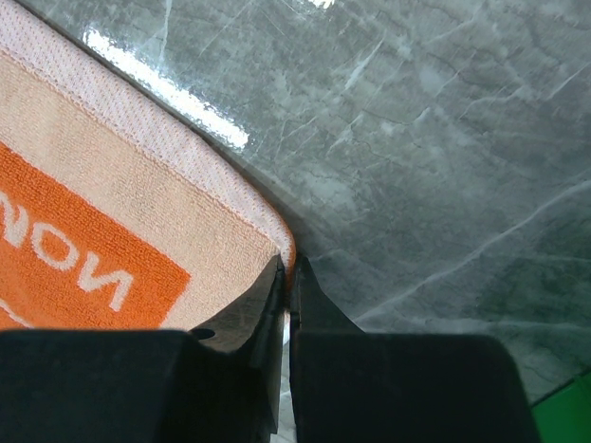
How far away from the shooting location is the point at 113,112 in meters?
0.14

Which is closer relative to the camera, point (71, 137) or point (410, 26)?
point (410, 26)

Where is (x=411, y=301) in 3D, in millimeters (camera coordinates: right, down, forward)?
(46, 32, 147)

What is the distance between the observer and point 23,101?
0.464 ft

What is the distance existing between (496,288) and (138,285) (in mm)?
149

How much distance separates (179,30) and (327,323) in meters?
0.10

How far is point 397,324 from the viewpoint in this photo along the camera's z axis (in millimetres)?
153

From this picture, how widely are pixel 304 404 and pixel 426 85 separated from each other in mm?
107

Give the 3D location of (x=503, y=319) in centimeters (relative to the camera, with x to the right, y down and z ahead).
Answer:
(8.0, 3.8, 14.1)

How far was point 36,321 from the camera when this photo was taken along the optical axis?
0.19 meters

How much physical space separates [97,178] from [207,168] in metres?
0.05

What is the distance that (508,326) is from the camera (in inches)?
5.59

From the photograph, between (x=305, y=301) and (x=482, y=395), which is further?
(x=305, y=301)

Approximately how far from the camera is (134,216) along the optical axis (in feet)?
0.50

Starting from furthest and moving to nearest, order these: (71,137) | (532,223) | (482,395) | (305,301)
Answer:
(71,137) → (532,223) → (305,301) → (482,395)

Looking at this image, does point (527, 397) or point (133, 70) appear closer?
point (133, 70)

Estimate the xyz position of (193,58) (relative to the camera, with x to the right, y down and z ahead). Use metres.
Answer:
(-0.034, -0.055, 0.125)

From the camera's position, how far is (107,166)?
0.479 ft

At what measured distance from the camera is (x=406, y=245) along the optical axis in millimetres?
137

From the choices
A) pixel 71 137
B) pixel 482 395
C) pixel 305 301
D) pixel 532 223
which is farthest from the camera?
pixel 71 137

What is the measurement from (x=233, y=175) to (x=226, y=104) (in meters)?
0.03

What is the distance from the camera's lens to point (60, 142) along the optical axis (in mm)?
146

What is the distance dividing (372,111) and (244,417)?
9.5cm
